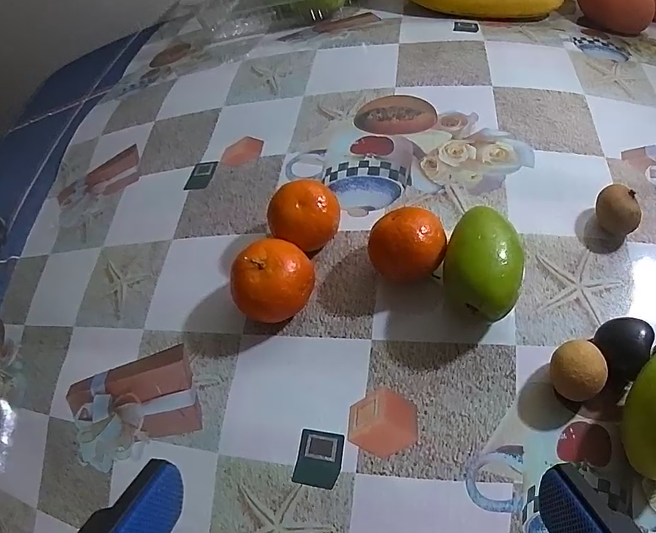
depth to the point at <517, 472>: 14.6 centimeters
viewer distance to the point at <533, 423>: 15.6 centimeters
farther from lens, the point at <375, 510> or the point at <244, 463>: the point at <244, 463>
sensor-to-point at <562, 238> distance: 19.6 centimeters
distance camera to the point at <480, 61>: 27.7 centimeters
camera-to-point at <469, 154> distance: 23.4 centimeters
